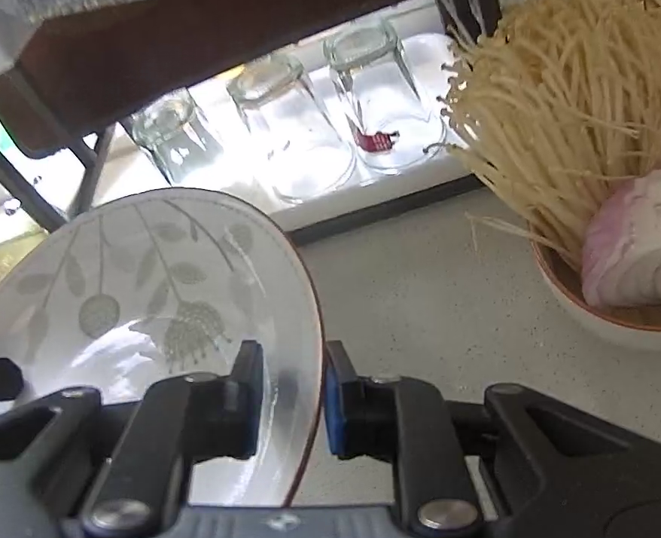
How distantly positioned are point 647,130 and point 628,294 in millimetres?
70

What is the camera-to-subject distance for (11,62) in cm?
24.7

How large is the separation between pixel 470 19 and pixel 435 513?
0.318 meters

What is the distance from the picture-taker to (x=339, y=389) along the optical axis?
0.105 metres

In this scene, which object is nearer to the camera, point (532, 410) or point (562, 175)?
point (532, 410)

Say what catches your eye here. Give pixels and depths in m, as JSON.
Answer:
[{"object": "plate", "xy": [141, 282], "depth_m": 0.200}]

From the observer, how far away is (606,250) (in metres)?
0.176

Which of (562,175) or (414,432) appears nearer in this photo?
(414,432)

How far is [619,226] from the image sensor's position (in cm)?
17.3

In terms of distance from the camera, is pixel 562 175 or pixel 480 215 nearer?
pixel 562 175

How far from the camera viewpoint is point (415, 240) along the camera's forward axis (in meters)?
0.330

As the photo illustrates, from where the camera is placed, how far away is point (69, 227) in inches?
8.07

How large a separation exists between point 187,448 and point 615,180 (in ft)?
0.628

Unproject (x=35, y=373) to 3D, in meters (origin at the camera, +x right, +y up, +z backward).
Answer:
(-0.118, -0.045, -0.199)

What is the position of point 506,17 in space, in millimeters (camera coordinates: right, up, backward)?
(84, 115, -231)

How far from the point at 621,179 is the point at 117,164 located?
452mm

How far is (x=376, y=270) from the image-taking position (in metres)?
0.327

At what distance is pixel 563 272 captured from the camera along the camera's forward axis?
216 mm
